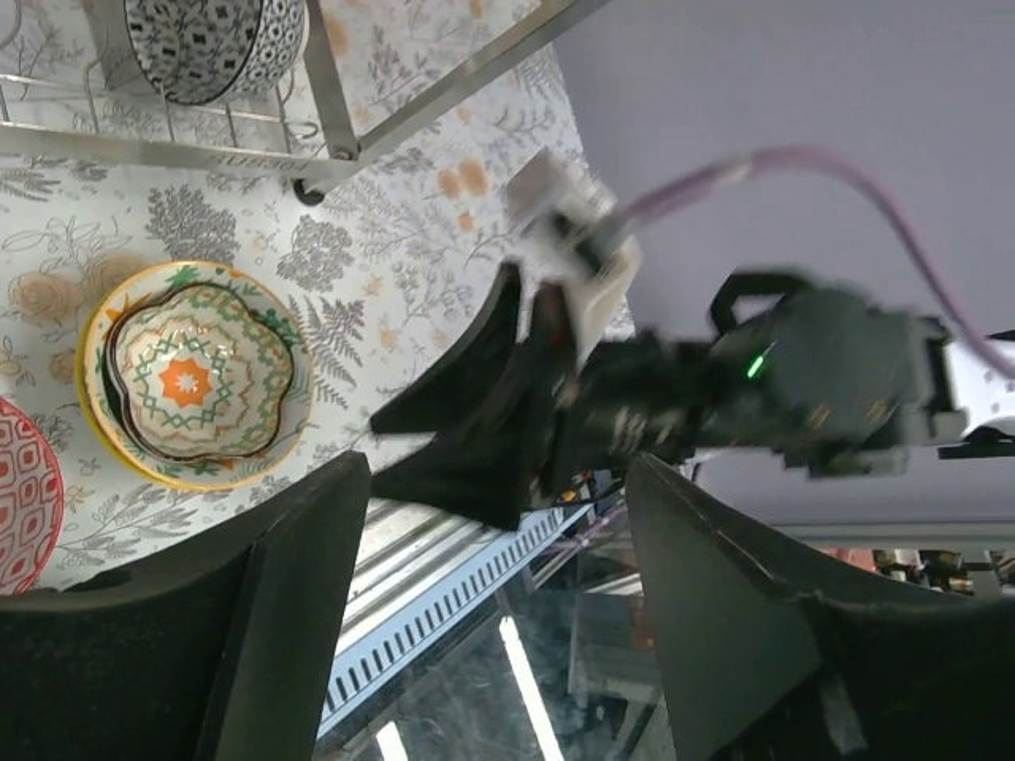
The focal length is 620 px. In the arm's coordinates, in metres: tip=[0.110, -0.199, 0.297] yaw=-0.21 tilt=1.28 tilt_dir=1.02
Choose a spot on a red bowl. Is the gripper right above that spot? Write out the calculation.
Red bowl: pixel (29, 468)
Where the gripper would land: (100, 508)
Error right in the picture ~ -0.044 m
Error up in the picture ~ 0.014 m
Picture right, in the arm's axes = (cos(yaw), sin(yaw)) = (cos(-0.21), sin(-0.21)) = (0.978, -0.208)
Picture up, in the arm's axes = (-sin(yaw), cos(yaw)) = (0.208, 0.978)
Move = error right * picture right + error up * picture up = -0.044 * (0.978, -0.208) + 0.014 * (0.208, 0.978) = (-0.040, 0.023) m
New position = tip + move = (0.110, -0.199) + (-0.040, 0.023) = (0.070, -0.176) m
Length of the move = sqrt((-0.040)**2 + 0.023**2) = 0.046 m
Lined up (within 0.02 m)? 0.046 >= 0.02, so no
